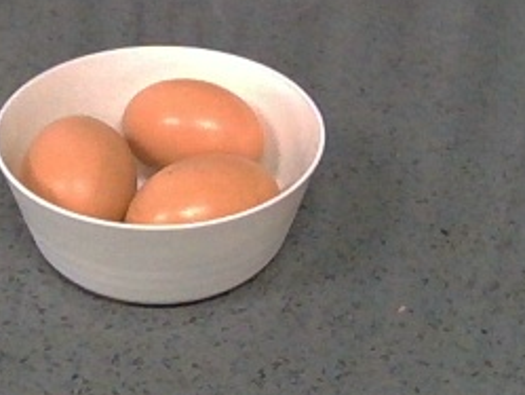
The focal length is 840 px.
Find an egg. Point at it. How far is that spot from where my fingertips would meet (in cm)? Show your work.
Where the fingertips would meet: pixel (246, 288), depth ≈ 10.0 cm
Egg: pixel (214, 184), depth ≈ 27.6 cm
Ahead = object depth - fingertip depth = 27.6 - 10.0 = 17.6 cm
Right of the fingertips ≈ 0.3 cm
Down from the fingertips ≈ 0.5 cm
Distance = √(ahead² + right² + down²) = √(17.6² + 0.3² + 0.5²) = 17.6 cm
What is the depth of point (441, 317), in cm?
28.4
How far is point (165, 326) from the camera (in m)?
0.28
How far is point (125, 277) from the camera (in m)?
0.28
